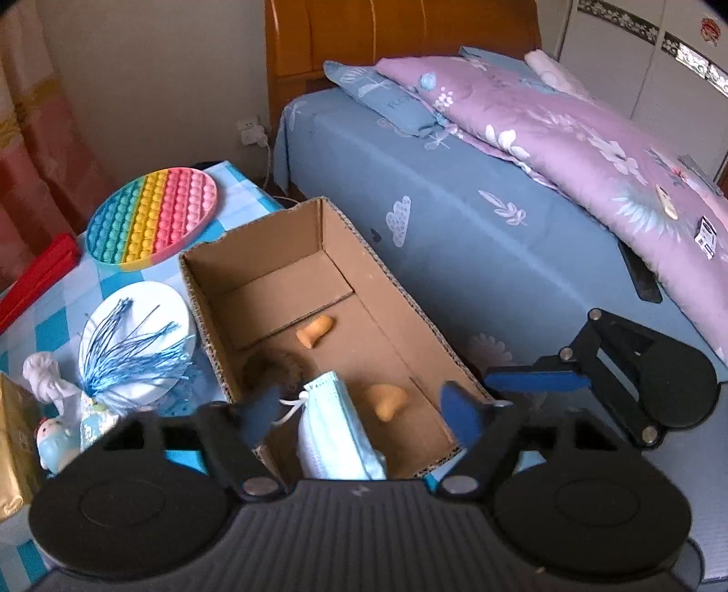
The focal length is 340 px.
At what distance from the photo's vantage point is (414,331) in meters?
0.239

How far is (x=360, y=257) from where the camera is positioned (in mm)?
273

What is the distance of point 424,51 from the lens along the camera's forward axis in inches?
41.71

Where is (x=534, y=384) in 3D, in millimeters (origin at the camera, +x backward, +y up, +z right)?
(-158, -41, 91)

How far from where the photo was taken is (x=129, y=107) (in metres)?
0.733

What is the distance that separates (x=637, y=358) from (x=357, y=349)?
212mm

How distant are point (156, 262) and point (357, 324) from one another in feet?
0.789

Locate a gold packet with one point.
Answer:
[14, 437]

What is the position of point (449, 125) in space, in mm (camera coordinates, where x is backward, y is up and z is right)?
(-794, 481, 237)

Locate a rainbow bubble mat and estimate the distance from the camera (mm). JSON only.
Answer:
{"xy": [155, 214], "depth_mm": 370}

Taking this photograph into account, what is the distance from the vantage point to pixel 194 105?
2.914 ft

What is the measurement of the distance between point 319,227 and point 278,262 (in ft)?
0.170

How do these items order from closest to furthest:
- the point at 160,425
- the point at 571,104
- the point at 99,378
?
1. the point at 160,425
2. the point at 99,378
3. the point at 571,104

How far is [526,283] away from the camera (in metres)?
0.561

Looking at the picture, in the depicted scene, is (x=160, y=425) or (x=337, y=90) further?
(x=337, y=90)

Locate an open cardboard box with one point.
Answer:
[412,298]

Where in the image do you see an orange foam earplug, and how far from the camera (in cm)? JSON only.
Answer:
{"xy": [314, 330], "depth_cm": 28.2}

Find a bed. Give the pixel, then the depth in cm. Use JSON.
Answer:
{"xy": [501, 237], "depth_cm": 57.5}

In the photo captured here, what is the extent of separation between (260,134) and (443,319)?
932 mm

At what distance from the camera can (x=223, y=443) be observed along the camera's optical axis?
0.247 ft

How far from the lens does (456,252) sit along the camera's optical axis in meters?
0.667

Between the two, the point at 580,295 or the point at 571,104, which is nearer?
the point at 580,295

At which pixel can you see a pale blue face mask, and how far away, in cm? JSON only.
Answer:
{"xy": [337, 433], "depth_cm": 19.8}
